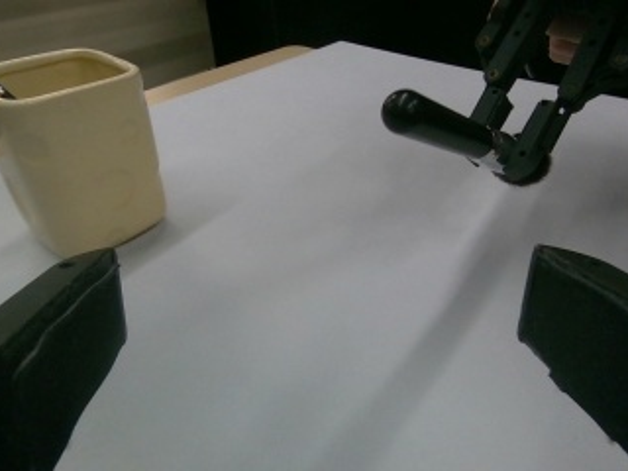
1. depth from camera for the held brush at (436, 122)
16.7 cm
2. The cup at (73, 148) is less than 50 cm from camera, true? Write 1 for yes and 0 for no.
1
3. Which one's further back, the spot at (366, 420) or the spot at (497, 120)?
the spot at (497, 120)
